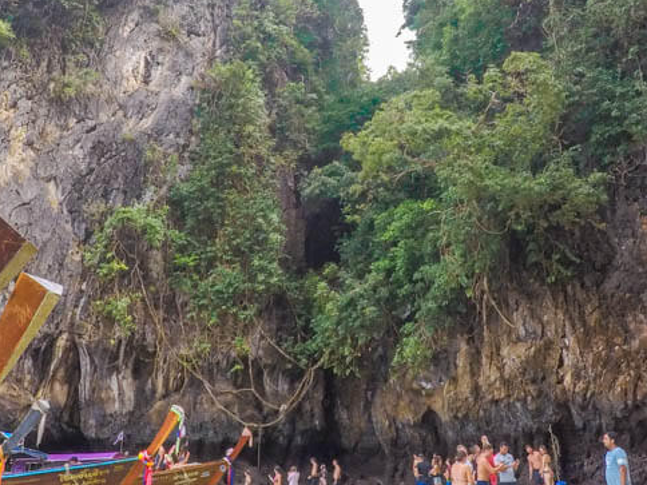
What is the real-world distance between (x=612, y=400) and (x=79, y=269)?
41.8 ft

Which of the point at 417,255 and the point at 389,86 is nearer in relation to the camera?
the point at 417,255

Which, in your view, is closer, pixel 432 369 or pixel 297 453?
pixel 432 369

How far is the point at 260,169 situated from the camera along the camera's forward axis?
63.7 ft

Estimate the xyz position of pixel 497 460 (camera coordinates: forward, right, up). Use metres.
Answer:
(9.21, 2.44, -3.05)

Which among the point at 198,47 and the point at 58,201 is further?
the point at 198,47

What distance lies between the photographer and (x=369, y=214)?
1738 cm

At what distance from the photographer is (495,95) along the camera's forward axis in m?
14.7

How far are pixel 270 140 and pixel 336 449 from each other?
9580mm

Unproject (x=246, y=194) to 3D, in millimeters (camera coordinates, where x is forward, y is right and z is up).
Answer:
(18544, -2250, 1413)

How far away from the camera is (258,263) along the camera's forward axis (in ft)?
56.3

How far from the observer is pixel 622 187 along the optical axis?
13.5 m

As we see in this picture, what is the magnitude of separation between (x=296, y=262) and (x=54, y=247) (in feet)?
23.1

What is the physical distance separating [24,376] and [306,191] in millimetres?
8967

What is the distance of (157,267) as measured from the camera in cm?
1706

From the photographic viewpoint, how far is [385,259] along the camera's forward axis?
15845 mm

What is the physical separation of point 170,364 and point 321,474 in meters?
4.82

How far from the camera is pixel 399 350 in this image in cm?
1485

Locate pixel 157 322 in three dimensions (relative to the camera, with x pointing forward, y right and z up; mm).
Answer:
(16615, -4331, -2071)

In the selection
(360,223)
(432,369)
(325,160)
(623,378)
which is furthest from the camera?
(325,160)

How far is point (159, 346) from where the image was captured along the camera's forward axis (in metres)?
16.6

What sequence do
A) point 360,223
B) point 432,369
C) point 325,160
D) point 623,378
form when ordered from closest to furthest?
point 623,378 < point 432,369 < point 360,223 < point 325,160

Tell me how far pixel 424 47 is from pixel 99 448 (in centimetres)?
1570
